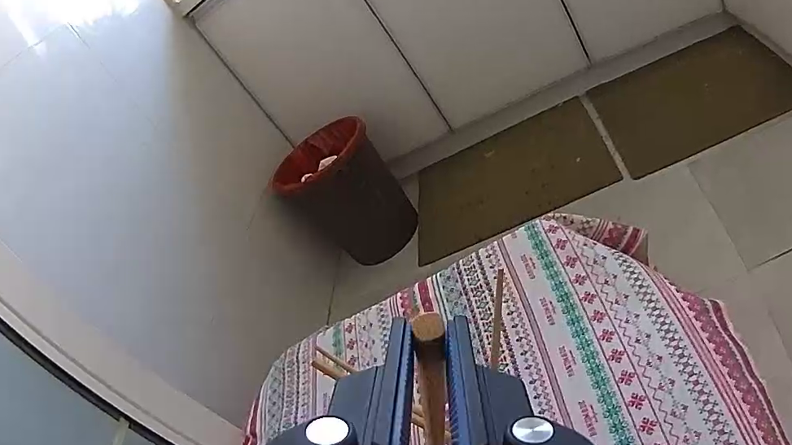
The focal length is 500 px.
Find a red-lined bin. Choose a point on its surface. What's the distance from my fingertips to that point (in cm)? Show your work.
Where the fingertips would meet: at (435, 350), depth ~ 12.9 cm
Red-lined bin: at (350, 187), depth ~ 111.2 cm
Ahead = object depth - fingertip depth = 111.2 - 12.9 = 98.3 cm
Right of the fingertips ~ -18.0 cm
Down from the fingertips ~ -9.1 cm
Total distance = sqrt(ahead**2 + right**2 + down**2) = sqrt(98.3**2 + (-18.0)**2 + (-9.1)**2) = 100.3 cm
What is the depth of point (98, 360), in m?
0.50
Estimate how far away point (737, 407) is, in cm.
35.4
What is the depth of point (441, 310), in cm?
62.6
